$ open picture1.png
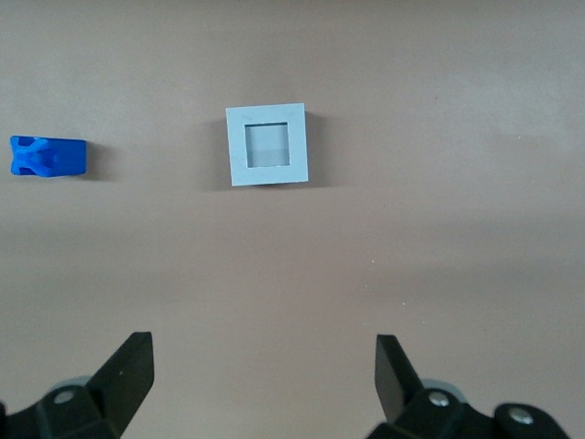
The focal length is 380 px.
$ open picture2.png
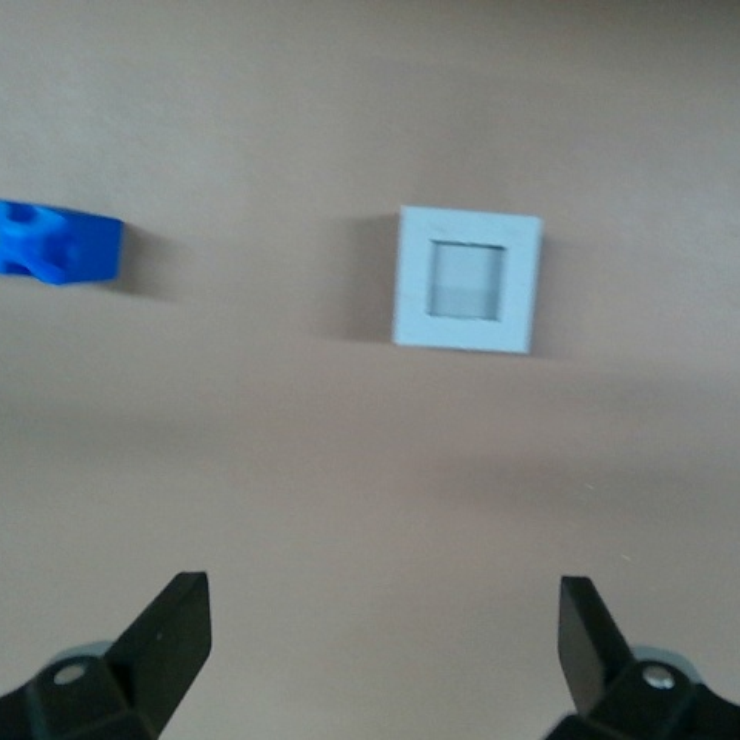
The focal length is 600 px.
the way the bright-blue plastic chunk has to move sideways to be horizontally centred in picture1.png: right.
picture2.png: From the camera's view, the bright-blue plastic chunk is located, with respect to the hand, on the left.
